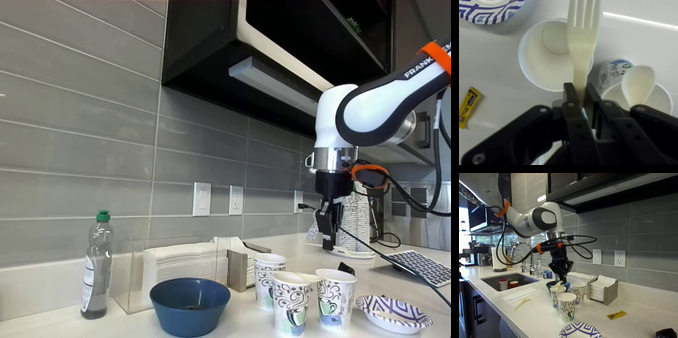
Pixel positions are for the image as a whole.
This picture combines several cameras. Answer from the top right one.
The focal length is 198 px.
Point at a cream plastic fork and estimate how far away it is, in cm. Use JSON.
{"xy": [582, 38], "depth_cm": 15.8}
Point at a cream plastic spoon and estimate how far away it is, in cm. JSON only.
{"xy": [638, 82], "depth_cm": 21.6}
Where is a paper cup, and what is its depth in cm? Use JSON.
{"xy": [542, 67], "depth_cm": 26.9}
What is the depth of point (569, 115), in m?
0.112
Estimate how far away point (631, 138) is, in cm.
8.9
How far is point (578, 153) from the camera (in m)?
0.077
